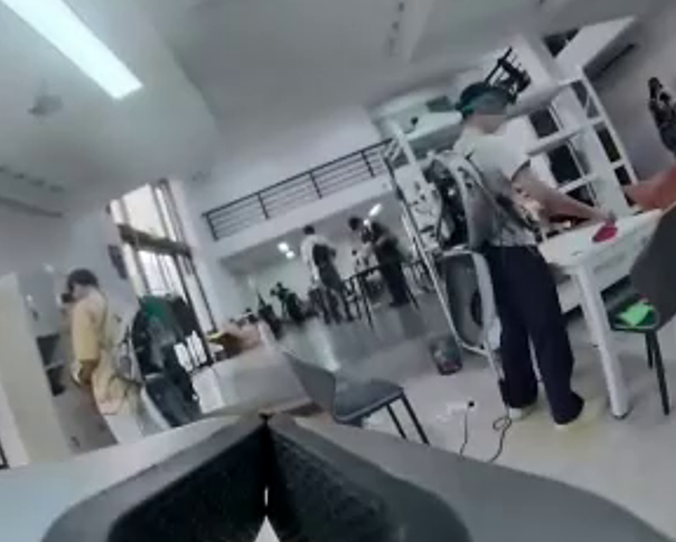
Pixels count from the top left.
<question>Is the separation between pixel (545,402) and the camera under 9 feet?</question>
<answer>Yes.</answer>
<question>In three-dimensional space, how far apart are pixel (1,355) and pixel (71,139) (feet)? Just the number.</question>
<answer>5.6</answer>
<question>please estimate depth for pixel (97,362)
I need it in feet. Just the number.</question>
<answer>5.5</answer>
